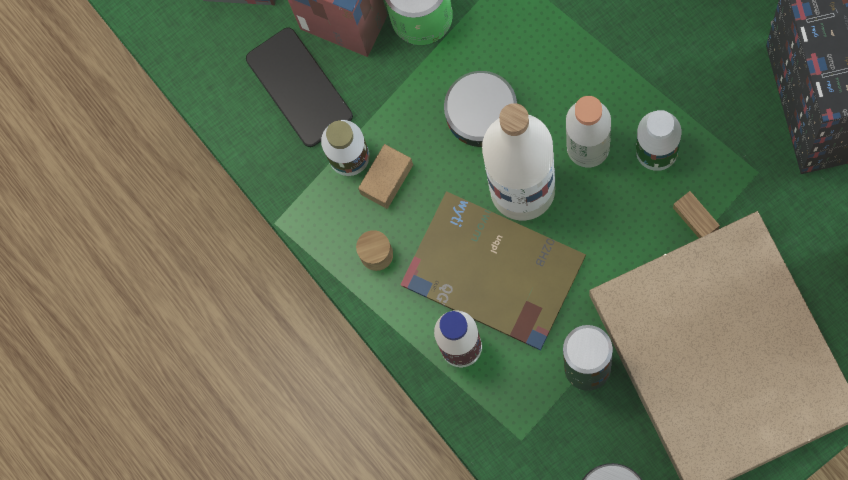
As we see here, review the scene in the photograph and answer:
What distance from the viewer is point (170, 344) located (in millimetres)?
3053

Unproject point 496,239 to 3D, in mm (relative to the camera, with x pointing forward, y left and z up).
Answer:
(2336, -84, 1)

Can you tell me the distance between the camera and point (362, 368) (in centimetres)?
302.2

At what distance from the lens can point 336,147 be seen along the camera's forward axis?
228.9 centimetres

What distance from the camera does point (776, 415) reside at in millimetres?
2239

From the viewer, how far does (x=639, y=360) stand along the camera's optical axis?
2.264 metres

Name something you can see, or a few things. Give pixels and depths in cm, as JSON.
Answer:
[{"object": "phone", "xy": [298, 85], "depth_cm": 239.7}, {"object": "book", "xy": [493, 270], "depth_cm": 232.8}]

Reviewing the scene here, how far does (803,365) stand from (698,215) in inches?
8.24

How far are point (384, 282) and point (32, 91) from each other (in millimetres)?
1030

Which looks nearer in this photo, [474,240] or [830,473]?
[474,240]

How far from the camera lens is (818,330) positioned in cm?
225.6

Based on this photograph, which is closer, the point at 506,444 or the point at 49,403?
the point at 506,444

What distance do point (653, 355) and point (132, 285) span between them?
1.075 m

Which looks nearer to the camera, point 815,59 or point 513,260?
point 815,59

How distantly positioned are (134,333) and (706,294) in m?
1.094

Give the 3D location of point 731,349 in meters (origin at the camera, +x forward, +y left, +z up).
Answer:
(2.259, -0.343, -0.122)

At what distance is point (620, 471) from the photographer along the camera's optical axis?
2145 mm

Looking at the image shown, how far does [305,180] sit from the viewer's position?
93.67 inches
